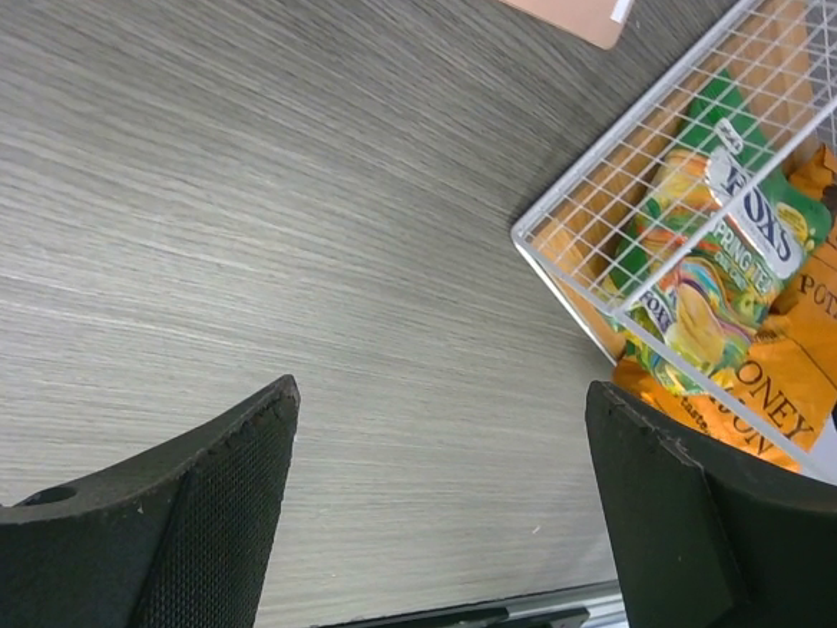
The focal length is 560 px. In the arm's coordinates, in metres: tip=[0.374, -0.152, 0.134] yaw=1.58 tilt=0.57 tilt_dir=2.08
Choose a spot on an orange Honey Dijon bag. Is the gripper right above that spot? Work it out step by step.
Orange Honey Dijon bag: pixel (791, 377)
Where the gripper would land: (309, 215)
Gap right in the picture ≈ 0.248 m
Gap up in the picture ≈ -0.122 m
Picture right, in the arm's axes = (cos(yaw), sin(yaw)) = (cos(1.58), sin(1.58)) = (-0.009, 1.000)
Picture up, in the arm's axes = (-sin(yaw), cos(yaw)) = (-1.000, -0.009)
Move = gap right * picture right + gap up * picture up = 0.248 * (-0.009, 1.000) + (-0.122) * (-1.000, -0.009) = (0.120, 0.249) m
New position = tip + move = (0.374, -0.152) + (0.120, 0.249) = (0.494, 0.097) m
Distance to move = sqrt(0.120^2 + 0.249^2) = 0.276 m
Lined up (within 0.02 m)? 0.276 >= 0.02, so no
